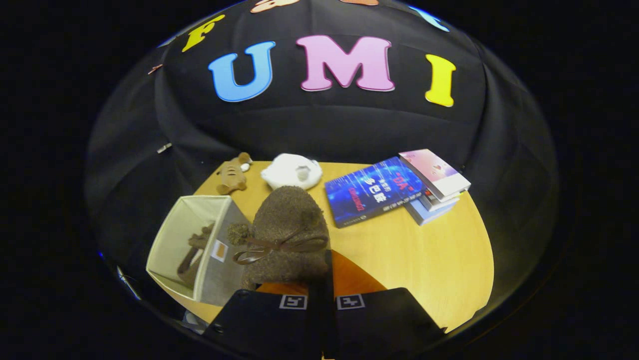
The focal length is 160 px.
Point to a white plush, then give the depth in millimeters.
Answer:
(292, 171), 480 millimeters

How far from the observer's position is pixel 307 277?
97 millimetres

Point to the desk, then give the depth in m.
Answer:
[424,259], 0.314 m

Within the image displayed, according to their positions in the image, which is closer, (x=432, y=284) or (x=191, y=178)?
(x=432, y=284)

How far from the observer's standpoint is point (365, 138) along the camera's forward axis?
670mm

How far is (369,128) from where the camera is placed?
63.2cm

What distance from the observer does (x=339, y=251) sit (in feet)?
1.22

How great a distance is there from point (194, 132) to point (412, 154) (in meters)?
1.12

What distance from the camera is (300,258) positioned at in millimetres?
110

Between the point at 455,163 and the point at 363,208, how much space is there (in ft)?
2.49

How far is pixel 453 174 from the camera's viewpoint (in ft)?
1.39

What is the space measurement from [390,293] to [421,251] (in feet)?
1.21

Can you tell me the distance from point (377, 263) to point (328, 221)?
187mm

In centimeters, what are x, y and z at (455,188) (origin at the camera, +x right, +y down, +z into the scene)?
(39.6, 0.6, 37.6)

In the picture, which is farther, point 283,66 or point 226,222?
point 283,66

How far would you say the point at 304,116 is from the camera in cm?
61.7

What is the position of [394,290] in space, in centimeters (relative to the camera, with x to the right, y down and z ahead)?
(3.8, 6.4, 6.5)

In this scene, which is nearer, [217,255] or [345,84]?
[217,255]

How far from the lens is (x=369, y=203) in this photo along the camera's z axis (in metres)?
0.41
